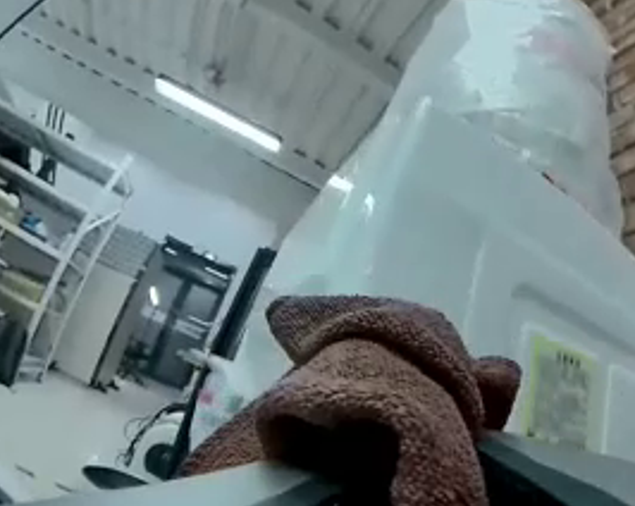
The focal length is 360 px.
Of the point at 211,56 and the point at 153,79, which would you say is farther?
the point at 153,79

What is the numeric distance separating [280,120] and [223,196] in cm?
127.4

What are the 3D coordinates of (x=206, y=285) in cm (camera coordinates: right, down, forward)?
(-135.5, 38.3, 454.8)

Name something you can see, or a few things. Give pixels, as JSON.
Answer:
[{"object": "brown cloth", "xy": [385, 395]}]

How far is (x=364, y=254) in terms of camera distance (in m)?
0.126

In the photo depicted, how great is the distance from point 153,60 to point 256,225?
204.9 cm

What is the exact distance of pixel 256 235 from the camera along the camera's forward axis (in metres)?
4.405

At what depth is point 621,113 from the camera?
1.609 feet

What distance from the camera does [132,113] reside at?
3987 mm

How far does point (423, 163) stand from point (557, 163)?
6.86 inches

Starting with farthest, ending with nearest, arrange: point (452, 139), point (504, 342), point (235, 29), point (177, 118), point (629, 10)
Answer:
point (177, 118)
point (235, 29)
point (629, 10)
point (452, 139)
point (504, 342)

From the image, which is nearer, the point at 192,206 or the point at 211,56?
the point at 211,56

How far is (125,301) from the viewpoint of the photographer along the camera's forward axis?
4268 millimetres

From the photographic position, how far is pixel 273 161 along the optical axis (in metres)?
4.036

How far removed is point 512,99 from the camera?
259 mm

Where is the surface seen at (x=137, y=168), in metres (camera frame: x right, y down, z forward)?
(-2.052, -0.923, 4.092)

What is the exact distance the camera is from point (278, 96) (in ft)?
10.379

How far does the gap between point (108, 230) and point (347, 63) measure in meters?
2.755
